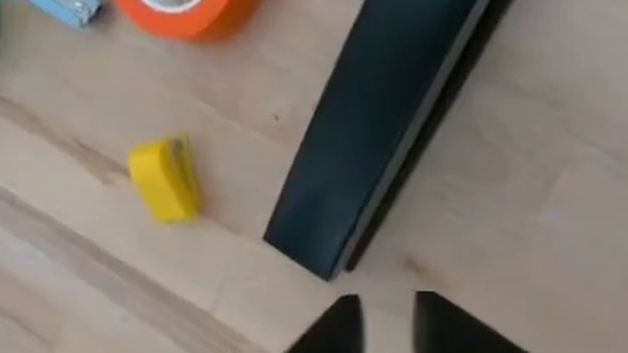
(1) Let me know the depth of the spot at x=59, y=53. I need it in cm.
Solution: I'd estimate 28.6 centimetres.
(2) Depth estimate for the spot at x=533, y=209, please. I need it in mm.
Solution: It's roughly 214 millimetres from the lens.
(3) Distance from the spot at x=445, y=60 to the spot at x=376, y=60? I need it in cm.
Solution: It comes to 2.1 centimetres.
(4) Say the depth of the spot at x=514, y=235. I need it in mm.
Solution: Maybe 219 millimetres.
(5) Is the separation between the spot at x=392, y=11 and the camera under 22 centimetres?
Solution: yes
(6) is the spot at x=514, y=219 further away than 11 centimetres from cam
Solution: yes
